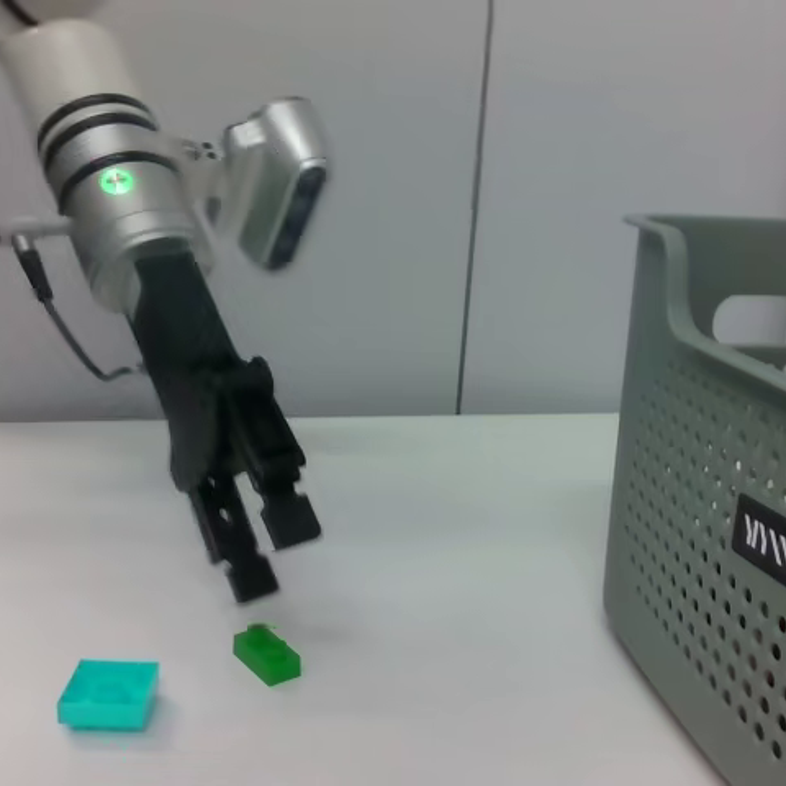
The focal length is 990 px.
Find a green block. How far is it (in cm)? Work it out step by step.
Pixel: (267, 650)
Opposite edges: (252, 672), (282, 639)
Span in the image = sqrt((282 - 252)^2 + (672 - 639)^2) = 45 px
Physical span ≈ 2.0 cm
Depth = focal length * physical span / span in the image = 990 * 2.0 / 45 = 44.0 cm
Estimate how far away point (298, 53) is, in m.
0.74
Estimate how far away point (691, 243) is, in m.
0.47
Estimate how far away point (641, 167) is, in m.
0.81
